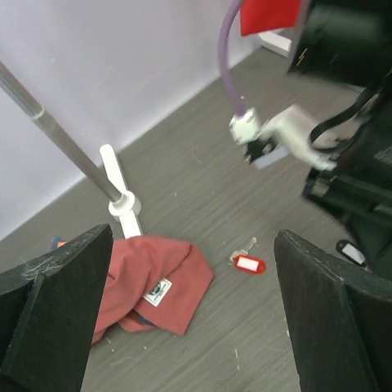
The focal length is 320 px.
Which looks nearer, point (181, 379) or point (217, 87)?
point (181, 379)

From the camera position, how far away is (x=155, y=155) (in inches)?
27.11

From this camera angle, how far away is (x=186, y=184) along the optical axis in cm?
61.0

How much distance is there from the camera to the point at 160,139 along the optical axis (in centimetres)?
71.0

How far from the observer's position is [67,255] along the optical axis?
0.105 meters

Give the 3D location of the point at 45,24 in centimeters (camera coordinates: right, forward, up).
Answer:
(-25.7, 54.5, 29.5)

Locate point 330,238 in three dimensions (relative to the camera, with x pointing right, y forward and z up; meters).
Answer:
(0.192, 0.453, -0.061)

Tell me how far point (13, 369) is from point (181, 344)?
1.354 feet

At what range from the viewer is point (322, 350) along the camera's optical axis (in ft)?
0.308

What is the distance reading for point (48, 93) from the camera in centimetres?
61.3

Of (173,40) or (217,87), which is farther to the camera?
(217,87)

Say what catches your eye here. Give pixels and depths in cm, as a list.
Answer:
- red-tagged key (248,263): 47.4 cm

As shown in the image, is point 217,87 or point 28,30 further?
point 217,87

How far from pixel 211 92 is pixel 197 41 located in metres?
0.112

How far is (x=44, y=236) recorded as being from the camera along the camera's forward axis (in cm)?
67.7

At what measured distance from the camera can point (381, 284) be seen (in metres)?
0.083

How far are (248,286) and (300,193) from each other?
0.555ft

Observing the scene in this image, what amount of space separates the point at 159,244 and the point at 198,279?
0.259ft
